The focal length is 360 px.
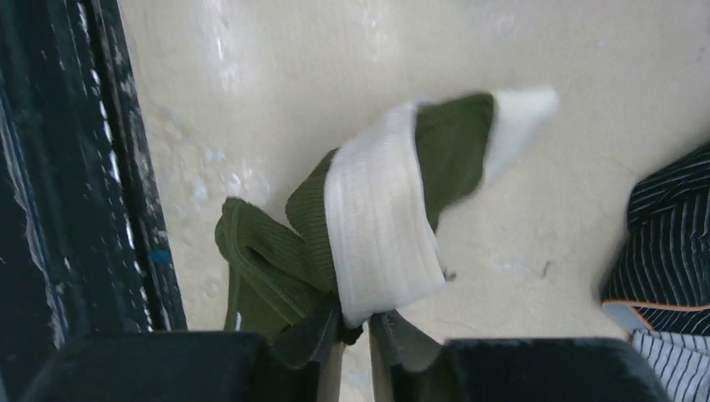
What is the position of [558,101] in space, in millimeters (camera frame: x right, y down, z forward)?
(124, -66, 228)

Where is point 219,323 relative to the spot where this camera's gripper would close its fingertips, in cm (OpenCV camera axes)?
(-9.8, 4.8, 11.1)

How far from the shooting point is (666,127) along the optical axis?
9.06 inches

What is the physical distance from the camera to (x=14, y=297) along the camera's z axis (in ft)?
0.809

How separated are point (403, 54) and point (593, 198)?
156 millimetres

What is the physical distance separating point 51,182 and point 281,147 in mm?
155

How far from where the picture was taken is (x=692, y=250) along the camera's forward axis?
20.6 cm

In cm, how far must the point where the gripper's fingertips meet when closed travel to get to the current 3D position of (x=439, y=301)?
12.3

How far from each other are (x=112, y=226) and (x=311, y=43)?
0.591 feet

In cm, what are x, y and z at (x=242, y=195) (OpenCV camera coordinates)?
(-7.9, -0.7, 24.2)

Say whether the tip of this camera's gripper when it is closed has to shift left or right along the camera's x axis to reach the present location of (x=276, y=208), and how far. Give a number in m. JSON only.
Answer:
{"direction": "left", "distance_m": 0.054}

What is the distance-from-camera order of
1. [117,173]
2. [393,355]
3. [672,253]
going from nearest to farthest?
[393,355] < [672,253] < [117,173]

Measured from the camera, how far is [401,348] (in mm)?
79

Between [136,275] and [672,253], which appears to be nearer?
[672,253]

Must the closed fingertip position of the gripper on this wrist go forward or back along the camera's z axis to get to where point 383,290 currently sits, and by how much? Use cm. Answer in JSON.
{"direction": "back", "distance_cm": 2.3}

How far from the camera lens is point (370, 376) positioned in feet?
0.858

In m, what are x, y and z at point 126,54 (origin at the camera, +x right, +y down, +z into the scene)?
(-0.150, -0.097, 0.229)

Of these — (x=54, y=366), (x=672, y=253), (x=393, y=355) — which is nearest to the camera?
(x=54, y=366)

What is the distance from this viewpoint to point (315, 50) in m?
0.227

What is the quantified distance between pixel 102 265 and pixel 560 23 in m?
0.339

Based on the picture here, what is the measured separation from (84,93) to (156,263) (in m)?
0.119

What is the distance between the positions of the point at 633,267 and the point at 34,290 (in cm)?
39.6

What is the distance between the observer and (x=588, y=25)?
22.1 centimetres

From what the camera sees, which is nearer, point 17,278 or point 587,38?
point 587,38

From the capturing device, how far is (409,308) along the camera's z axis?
0.829 ft

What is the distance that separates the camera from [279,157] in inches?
9.36
